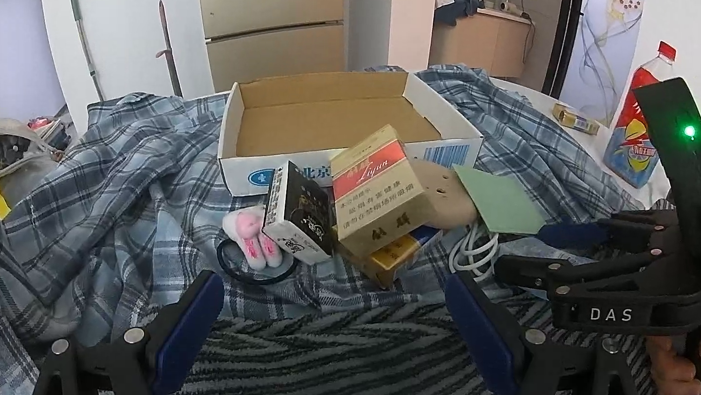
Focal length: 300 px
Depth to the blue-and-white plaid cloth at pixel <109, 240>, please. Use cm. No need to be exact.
19 cm
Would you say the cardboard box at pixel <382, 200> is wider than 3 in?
nope
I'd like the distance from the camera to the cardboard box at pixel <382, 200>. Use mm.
167 mm
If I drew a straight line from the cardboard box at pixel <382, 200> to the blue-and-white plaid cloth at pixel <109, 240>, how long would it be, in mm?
212 mm
